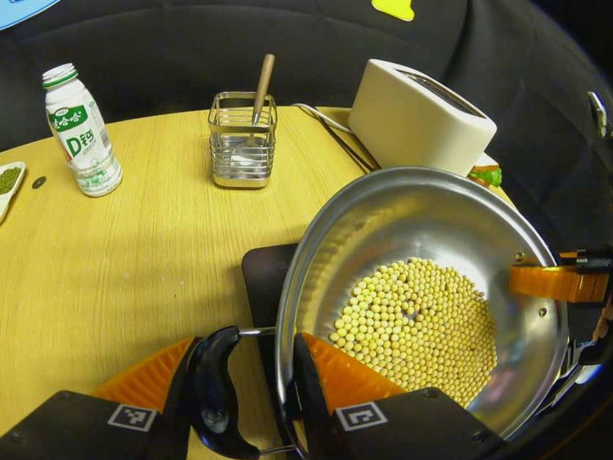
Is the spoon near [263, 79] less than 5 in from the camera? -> No.
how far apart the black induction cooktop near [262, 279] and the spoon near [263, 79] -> 10.6 in.
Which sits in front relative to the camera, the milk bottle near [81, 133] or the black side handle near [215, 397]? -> The black side handle.
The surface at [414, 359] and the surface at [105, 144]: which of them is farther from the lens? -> The surface at [105, 144].
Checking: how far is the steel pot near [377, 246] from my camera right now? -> 8.6 in.
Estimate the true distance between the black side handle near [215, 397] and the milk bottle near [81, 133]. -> 11.8 in.
